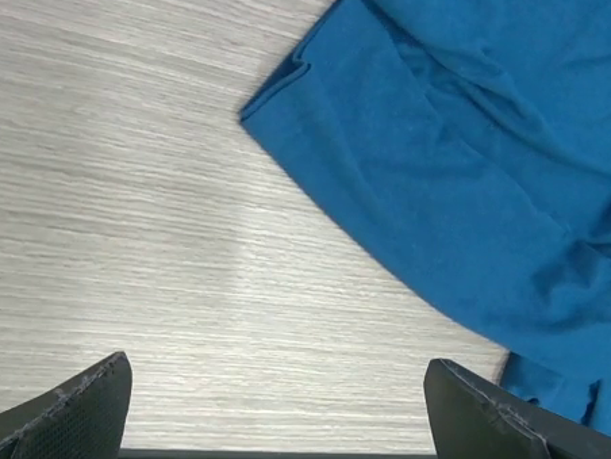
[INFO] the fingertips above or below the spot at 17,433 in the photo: above
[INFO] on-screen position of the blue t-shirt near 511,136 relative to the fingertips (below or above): above
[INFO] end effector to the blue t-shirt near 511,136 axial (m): 0.230
